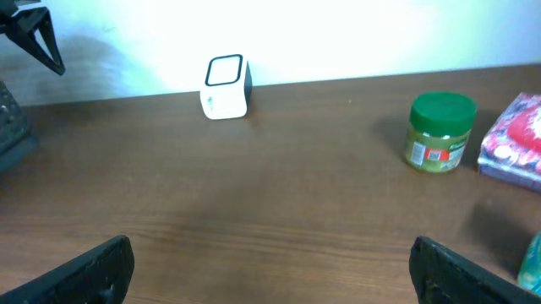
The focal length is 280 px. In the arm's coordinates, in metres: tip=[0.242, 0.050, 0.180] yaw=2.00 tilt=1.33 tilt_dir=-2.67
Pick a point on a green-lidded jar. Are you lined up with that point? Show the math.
Green-lidded jar: pixel (444, 110)
Going straight down, the gripper lands: below the picture
Gap right in the picture ≈ 0.184 m
Gap up in the picture ≈ 0.222 m
Picture right, in the arm's axes = (cos(yaw), sin(yaw)) = (cos(2.00), sin(2.00)) = (-0.416, 0.909)
Picture up, in the arm's axes = (-sin(yaw), cos(yaw)) = (-0.909, -0.416)
Move = gap right × picture right + gap up × picture up = 0.184 × (-0.416, 0.909) + 0.222 × (-0.909, -0.416) = (-0.278, 0.075) m
New position = tip + move = (0.242, 0.050) + (-0.278, 0.075) = (-0.036, 0.125) m
Length of the move = √((-0.278)² + 0.075²) = 0.288 m
Lined up (within 0.02 m)? 0.288 ≥ 0.02, so no
